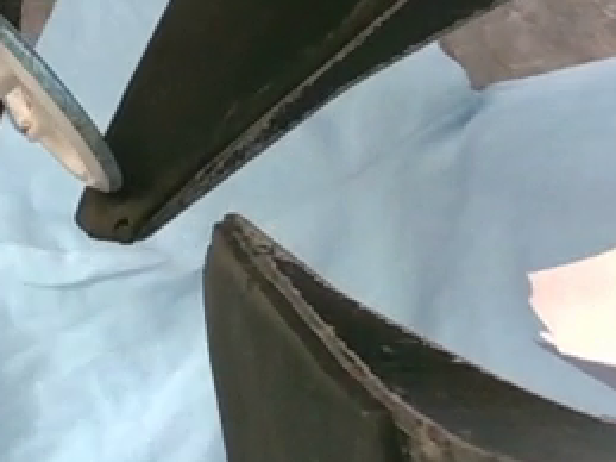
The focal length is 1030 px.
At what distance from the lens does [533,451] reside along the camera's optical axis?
0.075 metres

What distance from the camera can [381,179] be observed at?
1.339 ft

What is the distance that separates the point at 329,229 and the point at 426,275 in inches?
1.46

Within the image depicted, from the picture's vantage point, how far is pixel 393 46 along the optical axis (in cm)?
15.1

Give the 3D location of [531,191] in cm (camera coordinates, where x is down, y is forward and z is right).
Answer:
(-1.6, 41.1, 7.8)

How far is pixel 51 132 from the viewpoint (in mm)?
144

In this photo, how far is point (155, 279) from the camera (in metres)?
0.381

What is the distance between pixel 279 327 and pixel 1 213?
305 mm

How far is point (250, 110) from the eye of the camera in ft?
0.486

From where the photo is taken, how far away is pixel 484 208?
406mm

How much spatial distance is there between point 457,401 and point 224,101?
0.243ft

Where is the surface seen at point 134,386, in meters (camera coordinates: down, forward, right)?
(0.054, 0.361, -0.060)

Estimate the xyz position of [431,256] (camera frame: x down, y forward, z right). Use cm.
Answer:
(0.8, 39.5, 4.1)

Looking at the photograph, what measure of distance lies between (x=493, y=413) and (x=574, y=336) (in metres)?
0.308

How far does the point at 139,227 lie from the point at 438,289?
9.72 inches

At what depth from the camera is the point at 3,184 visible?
397mm

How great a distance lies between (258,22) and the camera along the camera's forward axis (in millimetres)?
157
